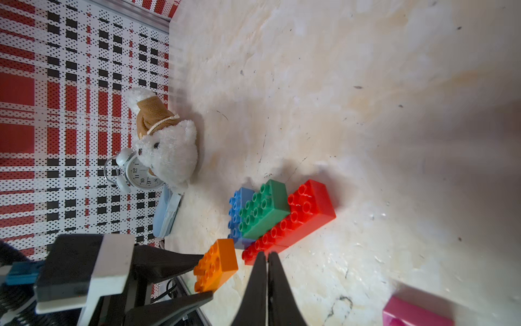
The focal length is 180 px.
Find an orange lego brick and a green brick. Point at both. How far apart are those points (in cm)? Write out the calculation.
Orange lego brick: at (218, 266), depth ≈ 19.2 cm
Green brick: at (266, 209), depth ≈ 17.4 cm
Offset across the image ≈ 7.9 cm
Depth offset = 19.2 - 17.4 = 1.8 cm
Straight-line distance = √(offset across the image² + depth offset²) = √(7.9² + 1.8²) = 8.1 cm
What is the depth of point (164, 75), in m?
0.68
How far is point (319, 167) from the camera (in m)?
0.18
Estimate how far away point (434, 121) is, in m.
0.12
